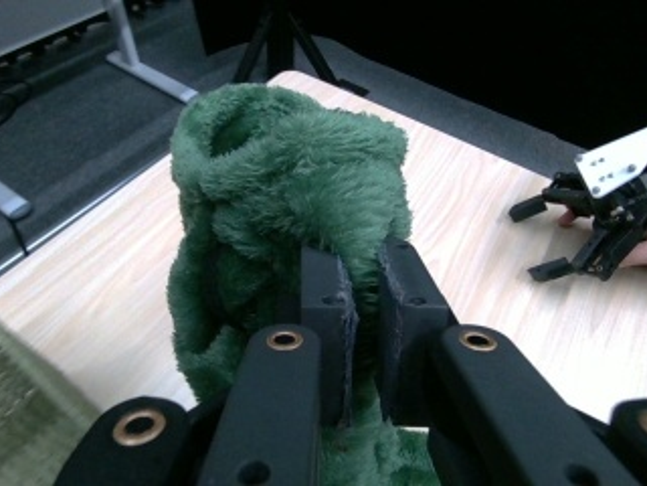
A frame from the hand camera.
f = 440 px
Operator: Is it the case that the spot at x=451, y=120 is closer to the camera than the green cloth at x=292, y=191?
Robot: no
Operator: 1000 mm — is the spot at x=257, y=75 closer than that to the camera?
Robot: no
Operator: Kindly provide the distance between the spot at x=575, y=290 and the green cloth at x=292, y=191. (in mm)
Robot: My estimate is 472 mm.
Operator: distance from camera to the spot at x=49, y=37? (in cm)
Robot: It's about 186.3 cm away.
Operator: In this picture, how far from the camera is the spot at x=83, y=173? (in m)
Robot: It's 1.447 m away.
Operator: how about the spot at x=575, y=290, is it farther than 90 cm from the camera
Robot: no
